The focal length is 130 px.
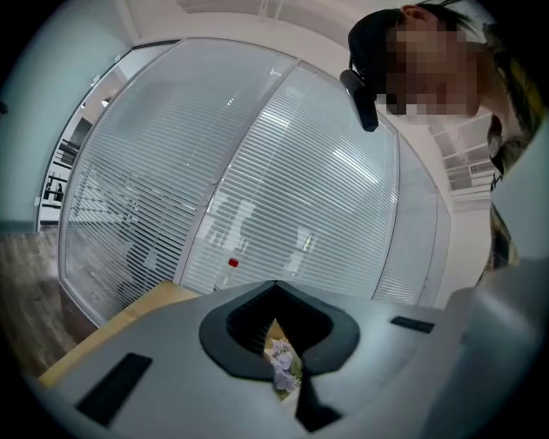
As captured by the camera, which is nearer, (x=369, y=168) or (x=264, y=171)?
(x=264, y=171)

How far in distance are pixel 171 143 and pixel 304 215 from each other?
695mm

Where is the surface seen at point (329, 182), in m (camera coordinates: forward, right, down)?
(0.618, 0.276, -0.184)

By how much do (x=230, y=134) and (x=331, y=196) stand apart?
56.8cm

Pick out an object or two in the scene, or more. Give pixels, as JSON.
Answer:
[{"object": "flowers", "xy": [282, 362]}]

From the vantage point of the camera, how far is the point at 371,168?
69.4 cm

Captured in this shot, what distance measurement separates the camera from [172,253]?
1.478 ft

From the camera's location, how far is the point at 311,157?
1.985 feet

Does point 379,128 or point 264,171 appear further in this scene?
point 379,128

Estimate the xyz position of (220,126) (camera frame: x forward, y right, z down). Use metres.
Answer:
(0.505, -0.250, -0.431)

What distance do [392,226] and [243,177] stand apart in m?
0.98

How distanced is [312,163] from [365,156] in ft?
1.38

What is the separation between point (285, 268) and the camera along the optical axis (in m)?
0.56

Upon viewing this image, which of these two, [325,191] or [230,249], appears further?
[325,191]

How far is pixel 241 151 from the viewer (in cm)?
53.1

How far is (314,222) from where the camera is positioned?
0.59 metres

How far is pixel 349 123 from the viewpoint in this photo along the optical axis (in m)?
0.68

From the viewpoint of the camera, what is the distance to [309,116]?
61.7 centimetres
